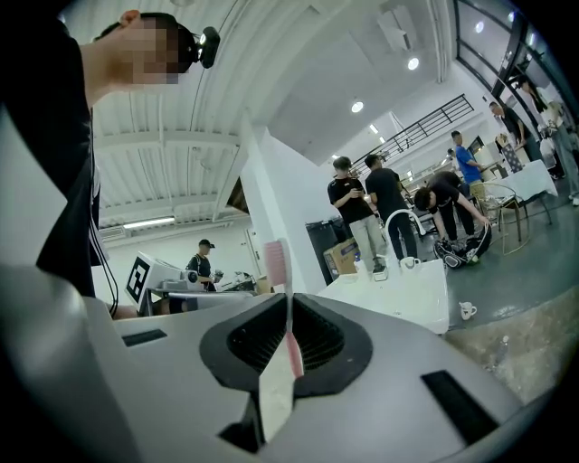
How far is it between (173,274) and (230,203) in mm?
3623

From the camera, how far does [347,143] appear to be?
615.4 cm

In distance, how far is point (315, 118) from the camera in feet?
15.14

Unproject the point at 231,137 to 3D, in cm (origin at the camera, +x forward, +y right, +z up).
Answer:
(164.0, -85.8, 129.5)

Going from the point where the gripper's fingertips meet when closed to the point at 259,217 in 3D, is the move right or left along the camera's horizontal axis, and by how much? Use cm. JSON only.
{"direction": "left", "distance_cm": 47.4}

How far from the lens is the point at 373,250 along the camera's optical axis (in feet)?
4.64

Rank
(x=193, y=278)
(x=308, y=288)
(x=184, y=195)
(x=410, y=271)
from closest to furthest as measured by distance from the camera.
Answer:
(x=193, y=278), (x=410, y=271), (x=308, y=288), (x=184, y=195)

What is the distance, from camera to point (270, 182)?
121.7 cm

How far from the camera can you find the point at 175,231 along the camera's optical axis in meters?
3.26

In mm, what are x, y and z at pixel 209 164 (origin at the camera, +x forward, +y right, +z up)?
(2026, -1416, 1103)

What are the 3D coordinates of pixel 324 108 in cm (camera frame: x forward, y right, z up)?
(412.2, 123.8, 454.9)

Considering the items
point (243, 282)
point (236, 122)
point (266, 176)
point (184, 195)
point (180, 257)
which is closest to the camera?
point (266, 176)

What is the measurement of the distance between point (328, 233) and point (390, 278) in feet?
3.68

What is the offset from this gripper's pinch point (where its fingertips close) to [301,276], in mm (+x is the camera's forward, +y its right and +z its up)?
(983, 90, -345)

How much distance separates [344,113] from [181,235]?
7.47m

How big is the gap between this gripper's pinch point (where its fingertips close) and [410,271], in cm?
77.3

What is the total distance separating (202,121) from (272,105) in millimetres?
907

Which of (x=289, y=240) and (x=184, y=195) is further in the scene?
(x=184, y=195)

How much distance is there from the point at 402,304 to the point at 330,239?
1.31m

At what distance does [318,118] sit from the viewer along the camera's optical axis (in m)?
4.60

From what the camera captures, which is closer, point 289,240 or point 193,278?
point 193,278

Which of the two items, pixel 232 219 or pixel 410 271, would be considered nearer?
pixel 410 271

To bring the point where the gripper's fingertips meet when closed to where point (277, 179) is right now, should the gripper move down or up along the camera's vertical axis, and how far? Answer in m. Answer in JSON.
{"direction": "up", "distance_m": 0.523}

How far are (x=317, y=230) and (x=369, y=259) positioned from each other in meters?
0.70

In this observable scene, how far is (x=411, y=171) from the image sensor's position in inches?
172.67

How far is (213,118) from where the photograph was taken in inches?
50.56

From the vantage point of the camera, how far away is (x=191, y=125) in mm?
1237
